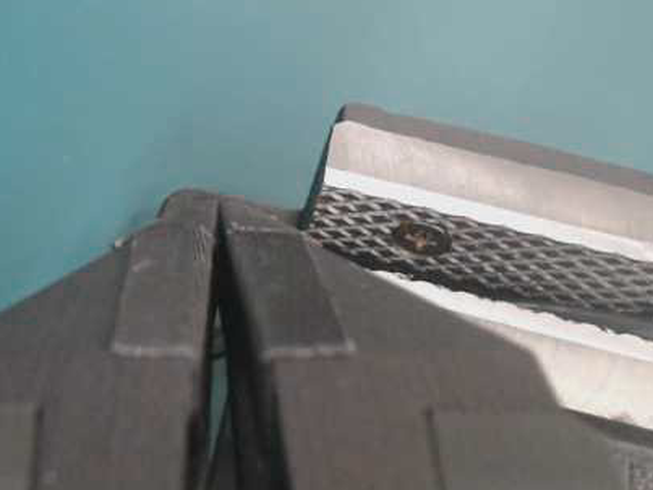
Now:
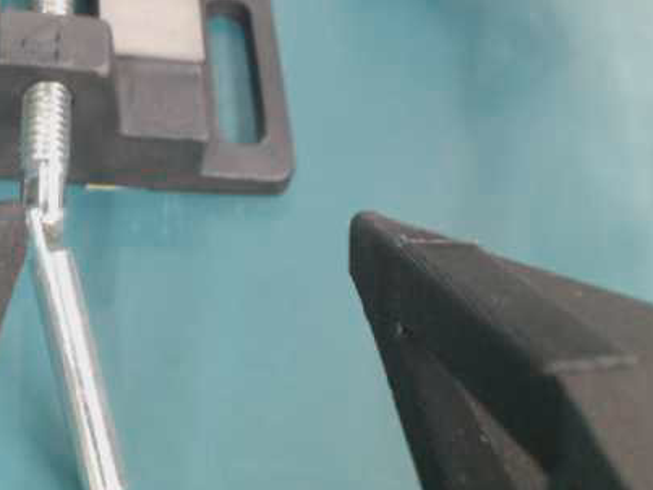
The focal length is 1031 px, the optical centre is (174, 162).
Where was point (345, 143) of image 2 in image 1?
out of view
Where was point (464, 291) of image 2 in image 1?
on the gripper
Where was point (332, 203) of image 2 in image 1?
out of view
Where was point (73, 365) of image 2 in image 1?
out of view
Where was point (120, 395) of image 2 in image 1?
out of view
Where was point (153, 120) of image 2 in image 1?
out of view
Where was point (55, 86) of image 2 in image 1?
out of view
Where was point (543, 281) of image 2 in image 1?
on the gripper
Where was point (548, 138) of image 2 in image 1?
out of view
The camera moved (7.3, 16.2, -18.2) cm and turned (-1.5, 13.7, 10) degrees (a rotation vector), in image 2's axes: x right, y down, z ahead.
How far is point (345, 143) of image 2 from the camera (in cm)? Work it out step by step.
Match in image 1: out of view, so can't triangulate
Estimated depth ≈ 36.1 cm
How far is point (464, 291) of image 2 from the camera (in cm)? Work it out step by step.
Match in image 1: it moves with the camera, so can't triangulate
Estimated depth ≈ 11.9 cm
